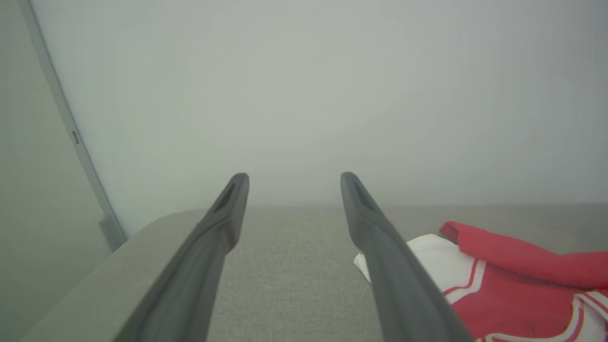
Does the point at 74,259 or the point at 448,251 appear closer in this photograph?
the point at 448,251

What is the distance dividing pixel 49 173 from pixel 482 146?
1.128 m

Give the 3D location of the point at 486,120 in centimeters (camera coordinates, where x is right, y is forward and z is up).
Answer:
(43.8, 53.5, 10.2)

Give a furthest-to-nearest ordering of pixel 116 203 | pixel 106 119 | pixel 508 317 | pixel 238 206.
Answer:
pixel 116 203 → pixel 106 119 → pixel 508 317 → pixel 238 206

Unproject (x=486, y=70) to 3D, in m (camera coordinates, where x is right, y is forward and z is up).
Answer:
(0.410, 0.496, 0.208)

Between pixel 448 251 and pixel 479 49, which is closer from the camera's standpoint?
pixel 448 251

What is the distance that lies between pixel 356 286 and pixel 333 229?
0.395ft

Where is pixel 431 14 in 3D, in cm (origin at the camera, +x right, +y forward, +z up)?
(27.1, 47.1, 31.5)

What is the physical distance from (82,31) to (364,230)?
82.9 centimetres

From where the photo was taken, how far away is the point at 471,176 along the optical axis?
1.938ft

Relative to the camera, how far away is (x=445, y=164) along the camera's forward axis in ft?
1.920

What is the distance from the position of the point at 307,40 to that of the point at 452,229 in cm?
46.4

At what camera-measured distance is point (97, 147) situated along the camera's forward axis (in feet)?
2.251

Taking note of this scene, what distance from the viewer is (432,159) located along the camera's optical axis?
584mm

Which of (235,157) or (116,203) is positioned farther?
(116,203)

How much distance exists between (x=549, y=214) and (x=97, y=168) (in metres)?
1.136

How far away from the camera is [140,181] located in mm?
717

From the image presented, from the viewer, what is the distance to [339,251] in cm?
33.7

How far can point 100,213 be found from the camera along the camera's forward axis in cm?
73.6

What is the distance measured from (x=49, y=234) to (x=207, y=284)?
0.846 m

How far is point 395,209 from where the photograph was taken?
17.37 inches

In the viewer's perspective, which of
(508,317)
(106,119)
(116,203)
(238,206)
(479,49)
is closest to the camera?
(238,206)

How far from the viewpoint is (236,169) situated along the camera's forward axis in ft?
2.158
